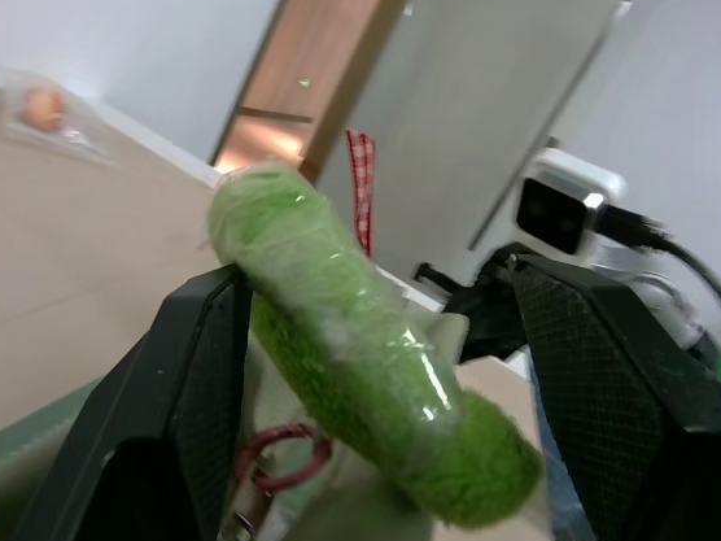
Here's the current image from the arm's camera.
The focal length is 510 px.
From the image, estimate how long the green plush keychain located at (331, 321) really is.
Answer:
7.4 cm
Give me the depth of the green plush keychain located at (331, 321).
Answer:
8.6 cm
